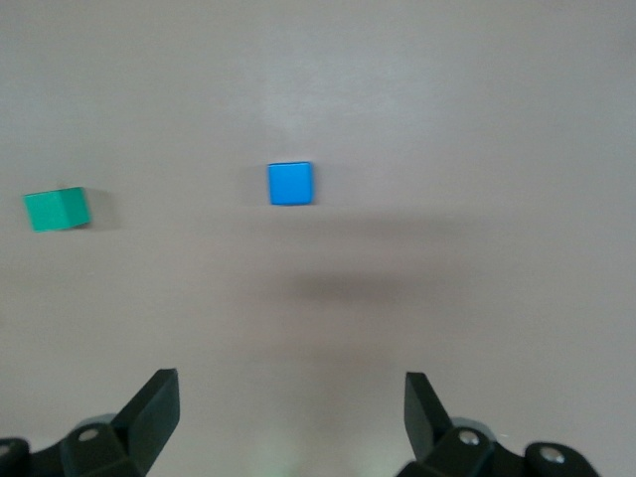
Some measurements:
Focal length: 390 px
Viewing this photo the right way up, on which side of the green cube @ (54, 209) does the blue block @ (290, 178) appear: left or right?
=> Right.
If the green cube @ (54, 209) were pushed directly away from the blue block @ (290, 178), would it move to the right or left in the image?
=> Left.
